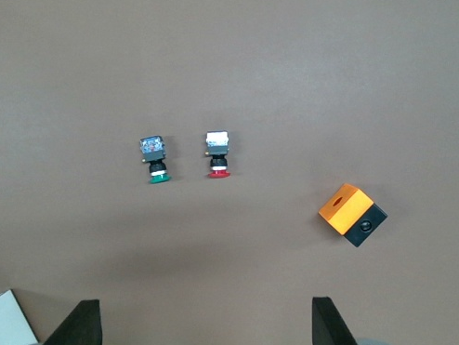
<question>how far is the orange block in front of gripper along the direction its pointing
Use inches.</question>
<answer>15.6</answer>
<question>Is the gripper more to the left than the orange block is?</question>
<answer>yes</answer>
